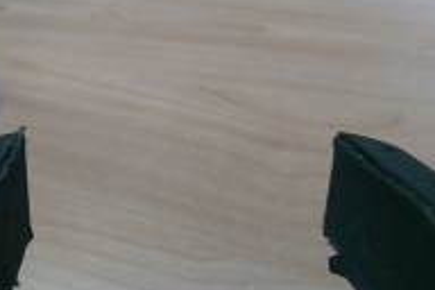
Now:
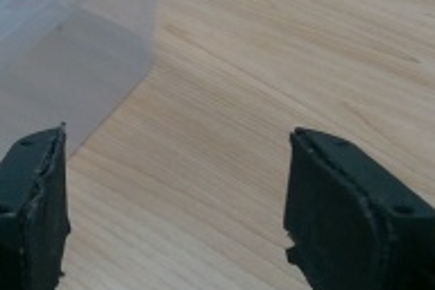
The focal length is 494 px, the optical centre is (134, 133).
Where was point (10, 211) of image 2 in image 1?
on the gripper
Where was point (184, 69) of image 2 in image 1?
[35, 99]
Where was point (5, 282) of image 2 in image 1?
on the gripper
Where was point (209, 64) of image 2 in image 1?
[60, 87]
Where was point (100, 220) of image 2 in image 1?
out of view
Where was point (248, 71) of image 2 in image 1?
[100, 83]
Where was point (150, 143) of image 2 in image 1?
hidden
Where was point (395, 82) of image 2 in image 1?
[247, 54]
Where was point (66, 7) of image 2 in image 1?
out of view
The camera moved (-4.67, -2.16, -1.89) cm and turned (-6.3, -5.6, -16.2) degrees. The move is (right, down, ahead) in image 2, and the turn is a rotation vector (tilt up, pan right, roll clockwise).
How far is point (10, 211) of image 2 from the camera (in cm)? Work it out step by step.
Same point in image 1: it moves with the camera, so can't triangulate
Depth by eye ~ 7.2 cm
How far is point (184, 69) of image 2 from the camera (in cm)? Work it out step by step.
Same point in image 1: (35, 99)
Lens distortion: small
Corrected for the turn = (35, 99) rotated by (6.3, 5.6, 16.2) degrees = (104, 26)
Disparity in x = 104 - 184 = -80 px
Pixels from centre = 104 - 134 = -30 px
Depth = (focal length * move right - pixels from centre * move ahead) / disparity = (494 * (-4.67) - (-30) * (-1.89)) / (-80) = (-2306.98 - 56.7) / (-80) = -2363.68 / (-80) = 29.5 cm
